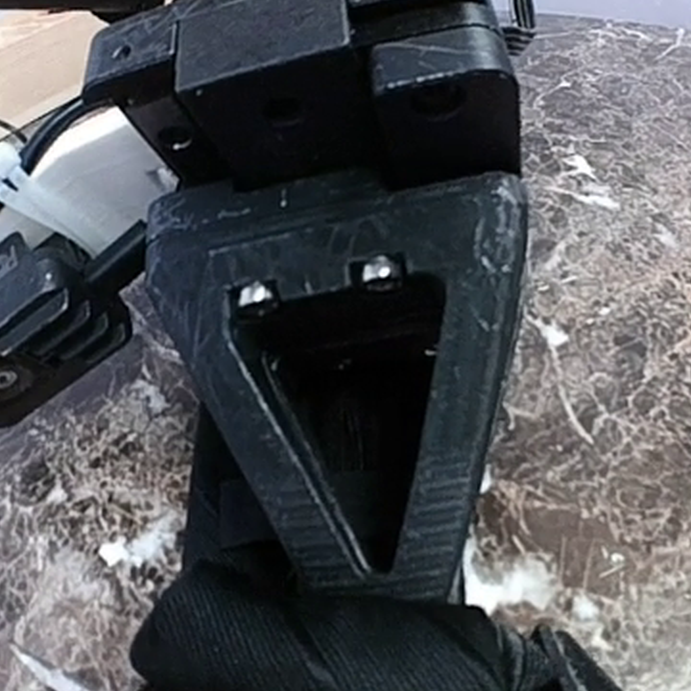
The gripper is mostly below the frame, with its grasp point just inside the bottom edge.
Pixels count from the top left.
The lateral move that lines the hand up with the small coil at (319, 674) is 7 mm left.
